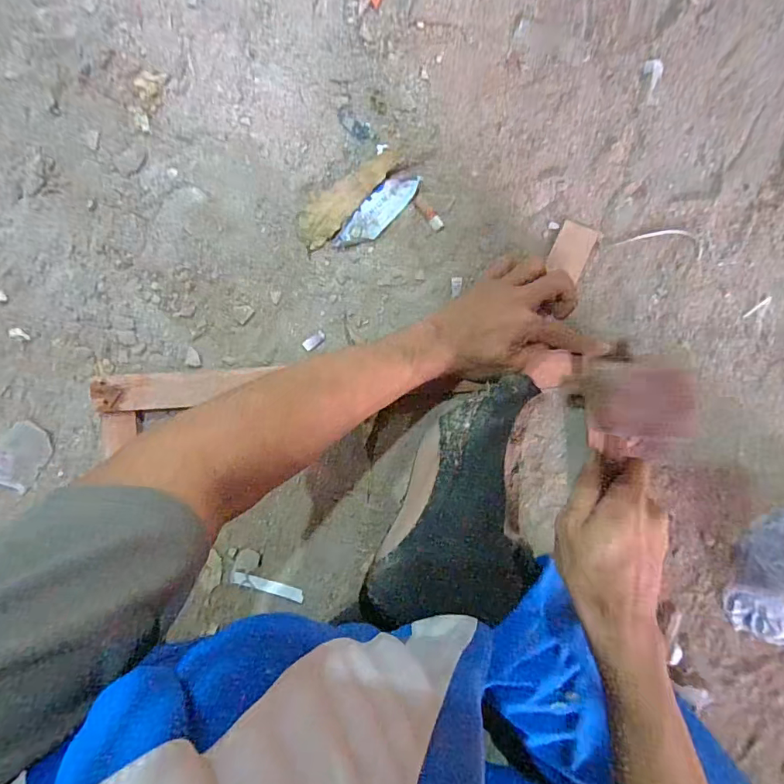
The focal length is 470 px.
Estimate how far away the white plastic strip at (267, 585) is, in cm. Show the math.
Endpoints: (230, 575), (304, 598)
Real size ≈ 8.0 cm
Apparent size = sqrt((304 - 230)^2 + (598 - 575)^2) = 77 px
Distance from the camera = focal length * real size / apparent size = 470 * 8.0 / 77 = 48.8 cm
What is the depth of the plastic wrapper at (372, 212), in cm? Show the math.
Endpoints: (411, 177), (343, 247)
Real size ≈ 9.8 cm
Apparent size = sqrt((411 - 343)^2 + (247 - 177)^2) = 98 px
Distance from the camera = focal length * real size / apparent size = 470 * 9.8 / 98 = 47.0 cm
